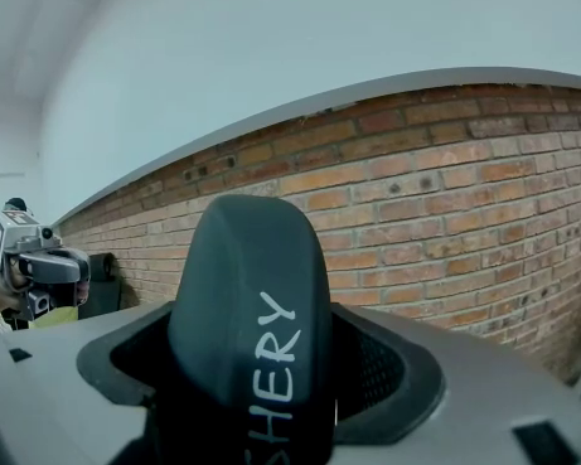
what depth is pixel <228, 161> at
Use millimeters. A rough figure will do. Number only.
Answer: 568
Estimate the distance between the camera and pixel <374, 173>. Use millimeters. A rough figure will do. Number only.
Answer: 482
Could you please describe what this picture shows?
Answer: A dark, rounded object with pale lettering on it stands up close in front of the camera, with a pale surface around it, a brick wall behind, and some white and dark equipment at the left edge.
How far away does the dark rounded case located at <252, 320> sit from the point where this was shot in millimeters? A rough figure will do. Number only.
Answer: 68
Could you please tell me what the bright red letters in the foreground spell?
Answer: The letters are actually white or pale grey rather than red, and the visible part reads "SHERY".
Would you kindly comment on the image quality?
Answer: The image is somewhat soft, with a cool tint and noticeable wide-angle curving.
